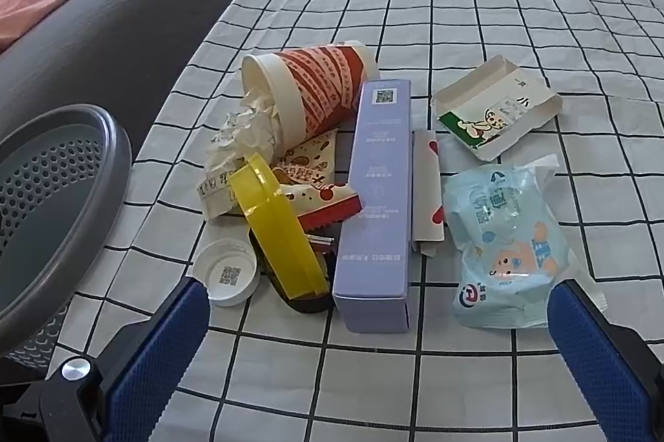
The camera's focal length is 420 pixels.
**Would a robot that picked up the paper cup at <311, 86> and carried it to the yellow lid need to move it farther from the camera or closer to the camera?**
closer

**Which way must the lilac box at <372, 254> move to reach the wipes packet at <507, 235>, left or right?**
right

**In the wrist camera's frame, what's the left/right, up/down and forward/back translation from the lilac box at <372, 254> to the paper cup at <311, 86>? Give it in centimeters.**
3.9 cm to the left / 8.8 cm up / 7.2 cm forward

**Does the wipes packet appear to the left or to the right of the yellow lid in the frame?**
right

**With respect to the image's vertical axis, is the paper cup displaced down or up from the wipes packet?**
up

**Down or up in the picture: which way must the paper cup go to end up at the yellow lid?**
down

